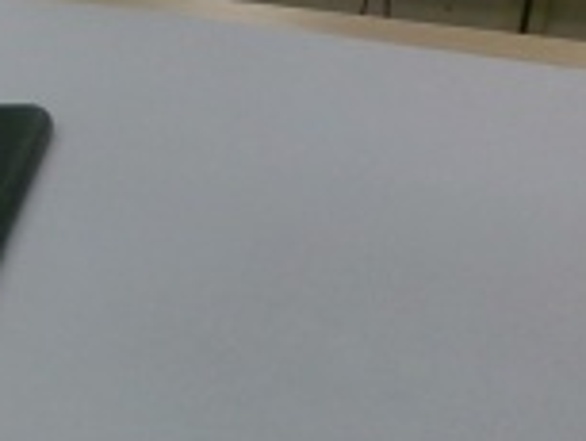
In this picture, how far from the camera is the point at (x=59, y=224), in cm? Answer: About 27.7 cm
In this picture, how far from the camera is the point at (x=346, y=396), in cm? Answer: About 21.3 cm
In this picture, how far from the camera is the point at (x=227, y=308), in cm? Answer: About 24.3 cm
